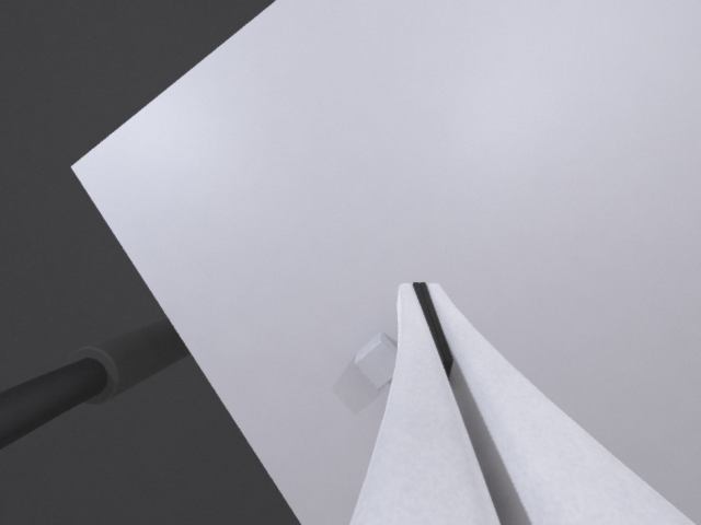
the spot at column 151, row 2 depth (from camera) (mm) = 1118
camera depth of the cube at column 377, row 360 (mm) = 408
the spot at column 218, row 432 to the cube at column 377, row 360 dist (mm) = 1055
the spot at column 330, row 467 z-depth (mm) = 471
Distance (the spot at column 364, row 74, the spot at column 502, row 96) (mm) = 181
the spot at column 420, row 194 z-depth (mm) = 434
the spot at column 425, row 189 observed depth (mm) = 433
